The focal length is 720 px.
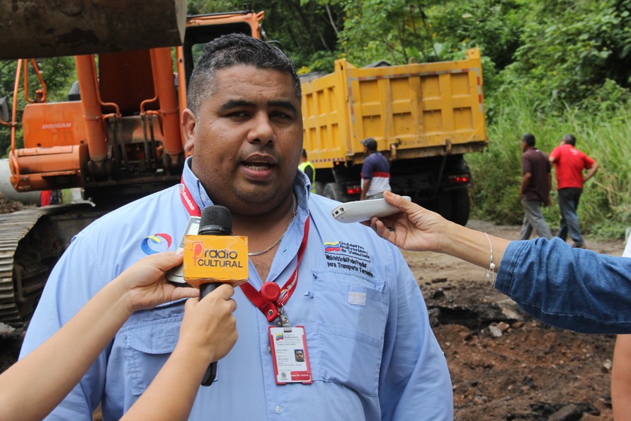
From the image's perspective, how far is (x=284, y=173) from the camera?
7.67 feet

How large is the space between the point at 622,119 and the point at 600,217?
2.58 meters

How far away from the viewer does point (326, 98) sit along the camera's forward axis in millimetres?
13105

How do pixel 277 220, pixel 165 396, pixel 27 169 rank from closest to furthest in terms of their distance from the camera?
pixel 165 396, pixel 277 220, pixel 27 169

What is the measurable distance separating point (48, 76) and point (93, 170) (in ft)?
41.9

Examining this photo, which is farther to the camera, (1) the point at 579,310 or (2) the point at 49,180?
(2) the point at 49,180

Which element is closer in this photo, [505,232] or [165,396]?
[165,396]

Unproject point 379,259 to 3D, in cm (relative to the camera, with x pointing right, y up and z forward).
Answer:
(22, -16, 241)

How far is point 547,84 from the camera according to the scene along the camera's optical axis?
1676 centimetres

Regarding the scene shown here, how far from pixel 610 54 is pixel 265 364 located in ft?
49.8

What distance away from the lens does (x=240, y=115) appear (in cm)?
235

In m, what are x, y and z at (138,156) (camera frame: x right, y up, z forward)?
(-1.84, 0.56, 7.54)

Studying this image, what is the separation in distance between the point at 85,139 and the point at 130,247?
6075mm

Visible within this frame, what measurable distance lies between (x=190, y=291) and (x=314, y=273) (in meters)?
0.55

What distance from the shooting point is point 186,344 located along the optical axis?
5.09 feet

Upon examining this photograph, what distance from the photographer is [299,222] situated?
2335 millimetres

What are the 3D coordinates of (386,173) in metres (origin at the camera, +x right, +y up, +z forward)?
(1.09, 0.57, 11.14)

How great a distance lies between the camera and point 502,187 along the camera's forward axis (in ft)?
50.8

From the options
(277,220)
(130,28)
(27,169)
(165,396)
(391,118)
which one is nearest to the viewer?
(165,396)

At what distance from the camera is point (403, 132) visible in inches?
487

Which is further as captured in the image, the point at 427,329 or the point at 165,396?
the point at 427,329

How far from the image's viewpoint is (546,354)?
6.05m

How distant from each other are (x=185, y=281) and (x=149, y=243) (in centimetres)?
45
